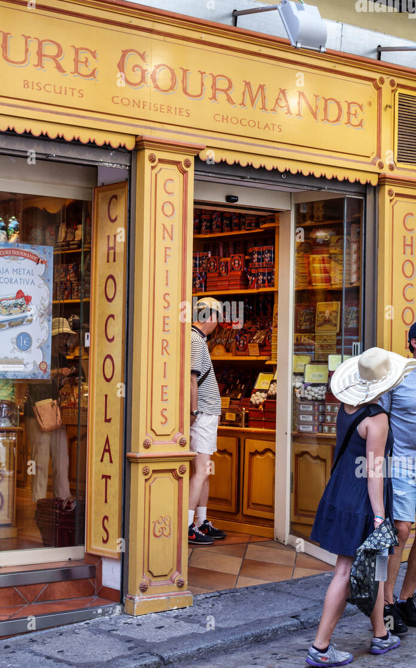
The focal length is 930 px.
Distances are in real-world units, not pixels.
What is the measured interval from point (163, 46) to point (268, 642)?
4002mm

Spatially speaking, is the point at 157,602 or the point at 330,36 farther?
the point at 330,36

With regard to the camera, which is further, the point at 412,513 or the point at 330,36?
the point at 330,36

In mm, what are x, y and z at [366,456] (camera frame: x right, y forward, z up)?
(858, 5027, -664)

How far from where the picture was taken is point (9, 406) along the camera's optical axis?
6.44 metres

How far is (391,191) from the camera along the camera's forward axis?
7746 millimetres

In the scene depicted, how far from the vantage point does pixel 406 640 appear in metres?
5.76

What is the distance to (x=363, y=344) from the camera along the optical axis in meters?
7.80

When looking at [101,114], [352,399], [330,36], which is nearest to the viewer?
[352,399]

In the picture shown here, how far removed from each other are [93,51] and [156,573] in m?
3.48

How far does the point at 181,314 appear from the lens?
6463 millimetres

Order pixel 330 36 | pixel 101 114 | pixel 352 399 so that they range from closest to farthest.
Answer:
pixel 352 399 < pixel 101 114 < pixel 330 36

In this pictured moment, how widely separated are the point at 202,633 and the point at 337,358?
2846 millimetres

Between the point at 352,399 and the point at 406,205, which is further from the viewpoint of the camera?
the point at 406,205

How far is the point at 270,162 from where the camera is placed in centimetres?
698

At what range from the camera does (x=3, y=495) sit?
6.41 metres

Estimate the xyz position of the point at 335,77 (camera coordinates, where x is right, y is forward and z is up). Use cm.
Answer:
(101, 741, 204)

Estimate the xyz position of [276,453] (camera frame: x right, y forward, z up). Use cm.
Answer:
(61, 826, -106)

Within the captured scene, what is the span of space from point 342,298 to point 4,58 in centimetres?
348

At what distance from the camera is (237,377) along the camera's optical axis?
9.58 meters

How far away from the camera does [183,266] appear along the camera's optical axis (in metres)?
6.49

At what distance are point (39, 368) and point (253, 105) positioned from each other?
2464 millimetres

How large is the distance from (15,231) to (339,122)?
2745 millimetres
